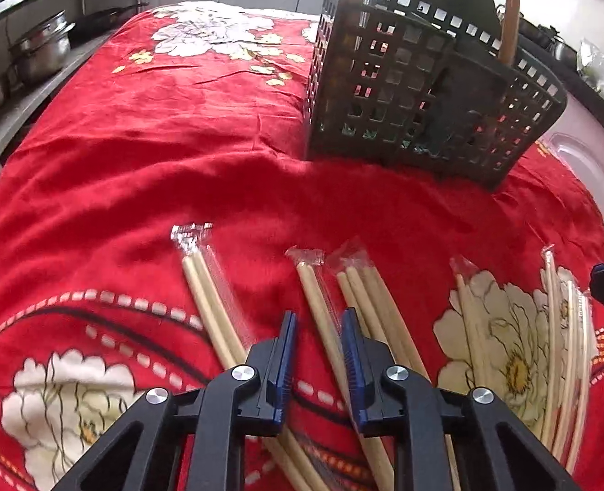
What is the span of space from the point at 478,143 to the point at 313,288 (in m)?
0.161

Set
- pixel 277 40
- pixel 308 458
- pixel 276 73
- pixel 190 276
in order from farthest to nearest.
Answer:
pixel 277 40 → pixel 276 73 → pixel 190 276 → pixel 308 458

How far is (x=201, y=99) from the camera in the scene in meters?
0.190

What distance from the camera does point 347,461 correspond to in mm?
88

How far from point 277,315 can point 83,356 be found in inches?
3.65

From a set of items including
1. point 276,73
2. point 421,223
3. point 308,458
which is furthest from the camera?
point 276,73

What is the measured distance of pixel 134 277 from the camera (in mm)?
113

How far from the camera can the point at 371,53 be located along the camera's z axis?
0.387 ft

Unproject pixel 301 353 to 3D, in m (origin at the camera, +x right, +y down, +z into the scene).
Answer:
(0.000, 0.045, 0.112)

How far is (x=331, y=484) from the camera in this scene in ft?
0.267

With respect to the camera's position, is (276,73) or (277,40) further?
(277,40)

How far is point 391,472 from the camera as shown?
0.083m

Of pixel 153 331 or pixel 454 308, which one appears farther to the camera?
pixel 454 308

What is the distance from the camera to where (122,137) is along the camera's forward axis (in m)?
0.149

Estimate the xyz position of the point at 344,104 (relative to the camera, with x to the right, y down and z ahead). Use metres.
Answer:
(0.024, -0.082, 0.147)

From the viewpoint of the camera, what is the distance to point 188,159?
150 millimetres

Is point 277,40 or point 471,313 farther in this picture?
point 277,40

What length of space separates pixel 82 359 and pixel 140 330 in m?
0.034

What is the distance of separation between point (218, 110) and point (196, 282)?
5.20 inches

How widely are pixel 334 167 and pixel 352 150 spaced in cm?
2.2

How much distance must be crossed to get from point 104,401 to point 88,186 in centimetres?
12.2

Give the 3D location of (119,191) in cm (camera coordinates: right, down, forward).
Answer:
(-10.2, -3.1, 13.1)

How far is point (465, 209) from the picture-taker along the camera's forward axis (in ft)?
0.566
